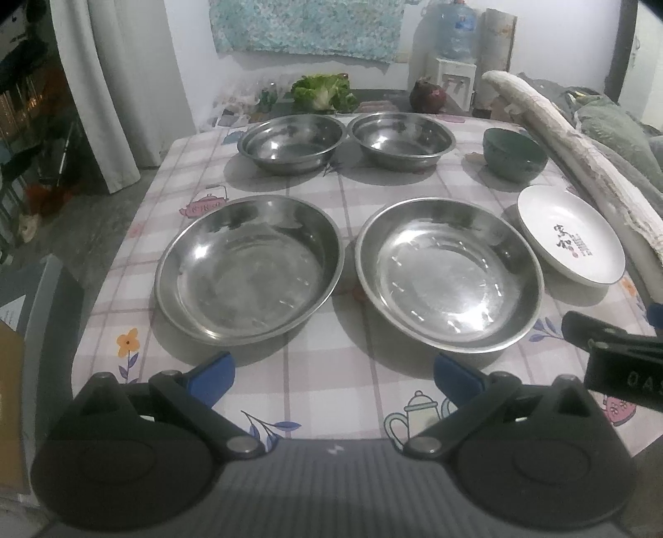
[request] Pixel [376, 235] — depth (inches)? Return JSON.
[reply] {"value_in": 12.6}
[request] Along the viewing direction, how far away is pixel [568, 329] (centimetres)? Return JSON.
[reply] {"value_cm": 14.4}
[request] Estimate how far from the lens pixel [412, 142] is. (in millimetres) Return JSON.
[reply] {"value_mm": 460}
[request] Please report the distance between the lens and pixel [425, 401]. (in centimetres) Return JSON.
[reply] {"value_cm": 23.4}
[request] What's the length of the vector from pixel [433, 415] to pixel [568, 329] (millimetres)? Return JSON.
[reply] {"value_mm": 129}
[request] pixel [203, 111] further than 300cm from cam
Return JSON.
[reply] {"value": false}
